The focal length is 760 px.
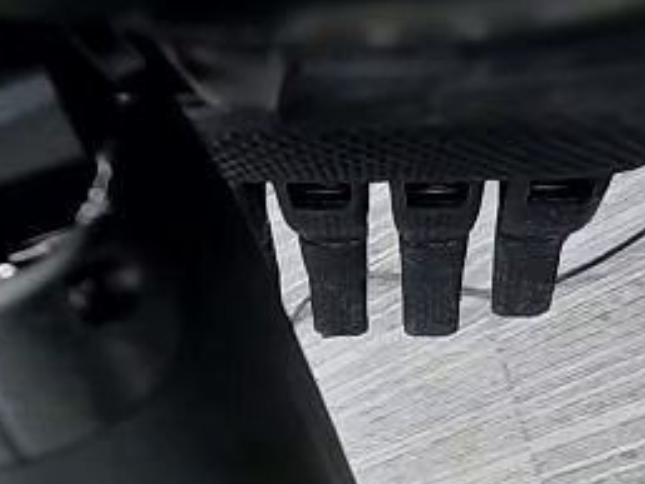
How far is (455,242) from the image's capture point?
14.5cm

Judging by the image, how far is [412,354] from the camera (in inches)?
29.29

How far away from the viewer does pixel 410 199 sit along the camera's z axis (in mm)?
128

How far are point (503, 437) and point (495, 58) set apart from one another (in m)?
0.655

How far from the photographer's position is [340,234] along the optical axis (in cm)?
13.6

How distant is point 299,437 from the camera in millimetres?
62

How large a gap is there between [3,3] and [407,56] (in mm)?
24

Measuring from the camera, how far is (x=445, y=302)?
0.174 m

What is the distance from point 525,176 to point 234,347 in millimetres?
57

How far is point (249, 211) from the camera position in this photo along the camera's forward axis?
12.6 cm

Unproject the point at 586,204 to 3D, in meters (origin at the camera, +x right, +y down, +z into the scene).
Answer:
(0.041, -0.006, 0.118)

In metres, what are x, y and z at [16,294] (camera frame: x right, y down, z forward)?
(-0.019, 0.003, 0.048)

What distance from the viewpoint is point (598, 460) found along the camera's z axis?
0.603 meters

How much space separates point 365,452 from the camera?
2.438 feet

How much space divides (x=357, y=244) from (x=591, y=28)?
0.313ft

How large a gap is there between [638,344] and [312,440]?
0.618 meters

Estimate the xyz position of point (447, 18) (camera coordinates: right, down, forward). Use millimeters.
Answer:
(8, -13, 49)
